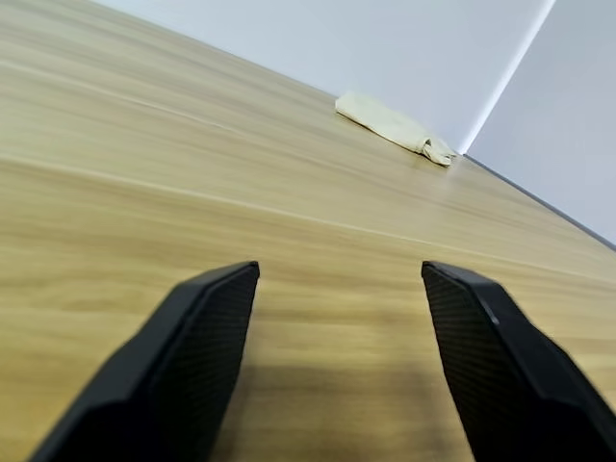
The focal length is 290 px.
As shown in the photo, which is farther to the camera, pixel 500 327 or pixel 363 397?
pixel 363 397

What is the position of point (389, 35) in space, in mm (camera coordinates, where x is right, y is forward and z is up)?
(159, 590, 430)

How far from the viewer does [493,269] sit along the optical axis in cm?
21.4

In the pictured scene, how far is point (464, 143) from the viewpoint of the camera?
2.484 feet

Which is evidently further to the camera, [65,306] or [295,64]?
[295,64]

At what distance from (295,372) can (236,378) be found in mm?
27

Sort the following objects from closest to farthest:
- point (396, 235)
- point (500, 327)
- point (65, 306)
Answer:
point (500, 327) < point (65, 306) < point (396, 235)

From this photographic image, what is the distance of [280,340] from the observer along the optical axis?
10.9 cm

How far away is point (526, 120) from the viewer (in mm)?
636

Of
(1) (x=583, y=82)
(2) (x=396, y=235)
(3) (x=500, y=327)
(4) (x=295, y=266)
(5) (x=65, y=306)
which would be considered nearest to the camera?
(3) (x=500, y=327)

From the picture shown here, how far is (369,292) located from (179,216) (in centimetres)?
10.0

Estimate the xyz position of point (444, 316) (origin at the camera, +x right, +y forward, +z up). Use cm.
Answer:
(3.8, 8.4, -1.9)

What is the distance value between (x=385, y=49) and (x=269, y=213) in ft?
2.001

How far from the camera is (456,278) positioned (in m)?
0.078

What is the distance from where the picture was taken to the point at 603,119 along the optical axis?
50.9 centimetres

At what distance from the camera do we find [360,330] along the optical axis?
0.126 meters

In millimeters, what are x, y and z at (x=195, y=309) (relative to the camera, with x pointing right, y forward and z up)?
(-25, 64, -13)

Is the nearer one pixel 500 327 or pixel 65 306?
pixel 500 327

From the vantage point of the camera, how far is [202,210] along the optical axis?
15.0 cm

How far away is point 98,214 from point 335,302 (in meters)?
0.109

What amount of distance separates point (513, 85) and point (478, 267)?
2.295 ft

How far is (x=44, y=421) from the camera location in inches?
2.85
